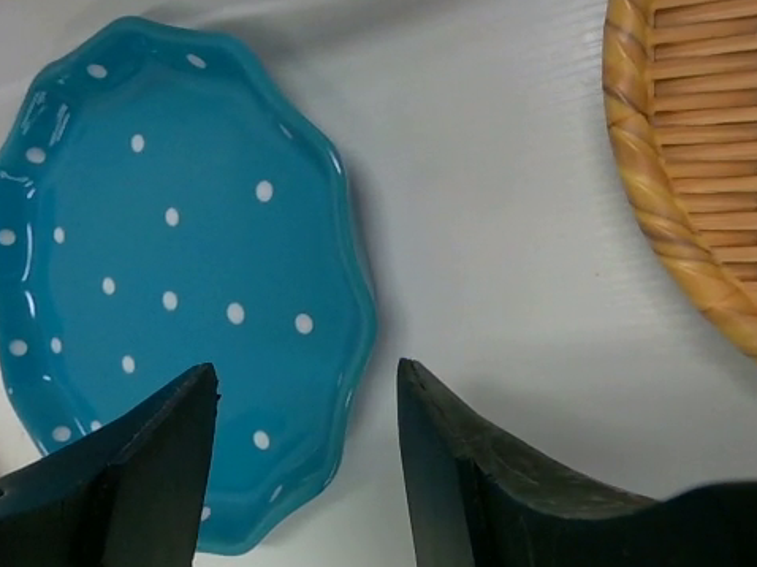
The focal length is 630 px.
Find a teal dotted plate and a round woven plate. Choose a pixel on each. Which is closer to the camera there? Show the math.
Teal dotted plate: pixel (168, 263), depth ~ 24.2 cm
Round woven plate: pixel (737, 121), depth ~ 13.7 cm
Comparison: 13.7 < 24.2
Closer: round woven plate
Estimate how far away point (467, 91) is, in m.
0.182
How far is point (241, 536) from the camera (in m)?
0.219
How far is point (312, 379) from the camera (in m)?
0.211
